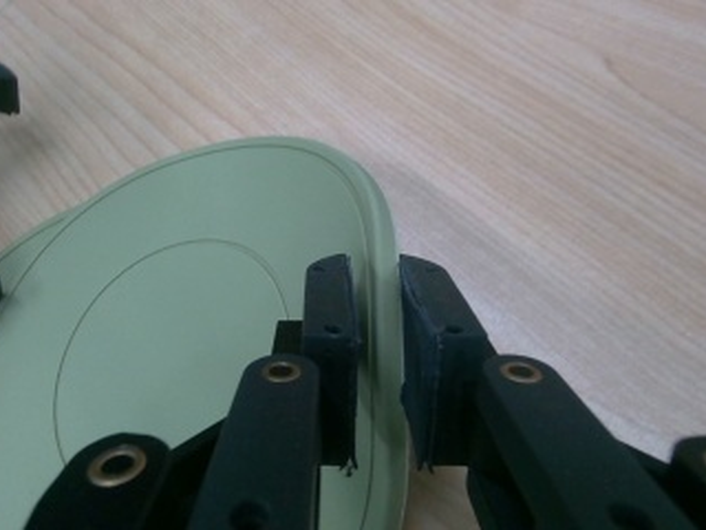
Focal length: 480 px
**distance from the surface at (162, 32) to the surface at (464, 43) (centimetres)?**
14.3 centimetres

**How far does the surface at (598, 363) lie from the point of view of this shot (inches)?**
5.2 inches

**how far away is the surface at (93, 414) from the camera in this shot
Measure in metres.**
0.137 metres

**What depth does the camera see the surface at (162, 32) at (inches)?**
8.9 inches

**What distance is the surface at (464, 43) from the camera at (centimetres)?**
18.5 centimetres

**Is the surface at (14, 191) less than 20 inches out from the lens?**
Yep

